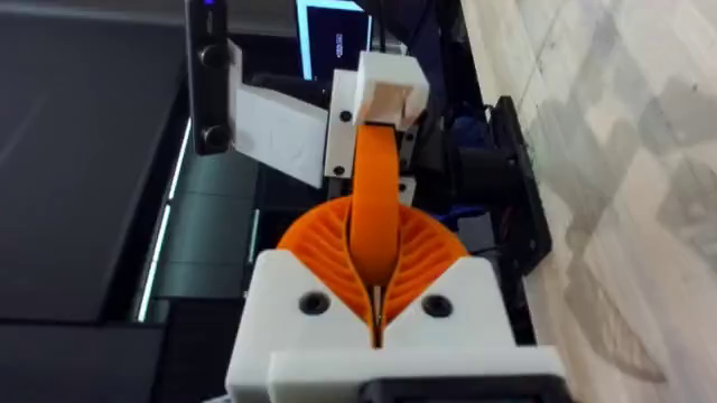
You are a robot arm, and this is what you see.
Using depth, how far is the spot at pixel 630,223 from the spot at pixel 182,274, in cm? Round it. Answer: 344
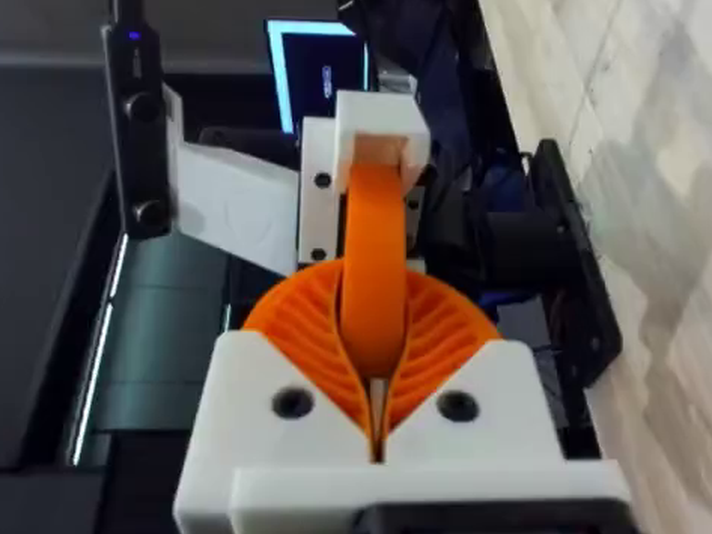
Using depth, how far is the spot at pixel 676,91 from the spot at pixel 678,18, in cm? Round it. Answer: 4
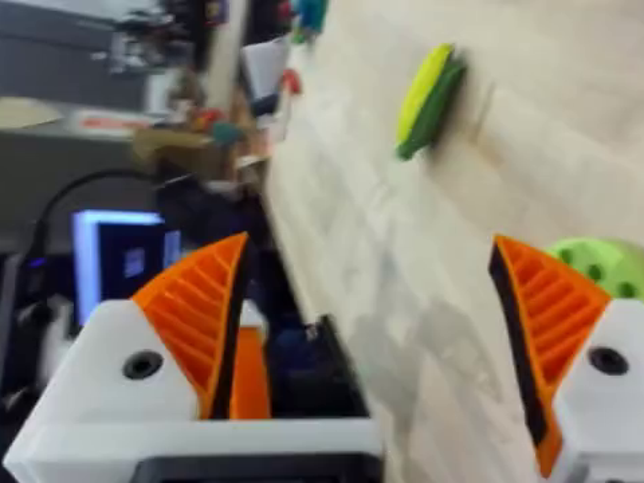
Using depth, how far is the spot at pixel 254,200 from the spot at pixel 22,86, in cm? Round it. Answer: 324
